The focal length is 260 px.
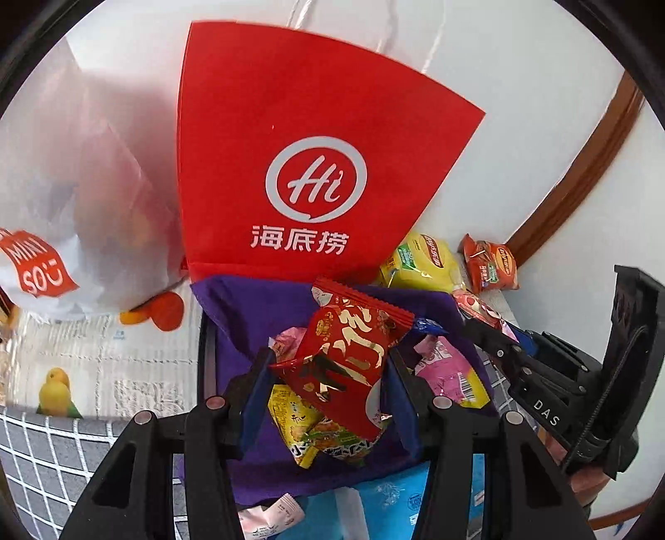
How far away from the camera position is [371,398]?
100mm

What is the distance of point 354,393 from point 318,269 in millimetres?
194

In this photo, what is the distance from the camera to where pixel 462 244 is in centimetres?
49.6

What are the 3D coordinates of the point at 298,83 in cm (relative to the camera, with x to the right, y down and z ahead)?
(-1.9, -13.1, 12.4)

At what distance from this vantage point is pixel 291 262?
266 millimetres

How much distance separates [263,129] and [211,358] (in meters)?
0.203

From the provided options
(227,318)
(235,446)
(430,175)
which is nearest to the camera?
(235,446)

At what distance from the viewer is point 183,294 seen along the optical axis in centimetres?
26.8

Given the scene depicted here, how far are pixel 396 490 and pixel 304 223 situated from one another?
24.8 cm

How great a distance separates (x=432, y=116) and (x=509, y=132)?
0.272m

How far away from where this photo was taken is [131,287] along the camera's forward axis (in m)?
0.202

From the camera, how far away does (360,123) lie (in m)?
0.156

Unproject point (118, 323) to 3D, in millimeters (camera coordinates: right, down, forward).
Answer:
(-232, 39, 212)

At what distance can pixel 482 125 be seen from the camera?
0.876ft

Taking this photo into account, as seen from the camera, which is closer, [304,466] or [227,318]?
[304,466]

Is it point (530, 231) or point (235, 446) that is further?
point (530, 231)

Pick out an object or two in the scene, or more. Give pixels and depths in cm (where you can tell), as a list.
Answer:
- white Miniso bag (62, 233)
- storage bin (258, 308): 27.3 cm
- pink wrapper (445, 366): 24.2 cm
- yellow packet (287, 411): 18.5 cm
- red Haidilao paper bag (299, 146): 16.5 cm

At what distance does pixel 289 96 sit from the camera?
13.0 cm
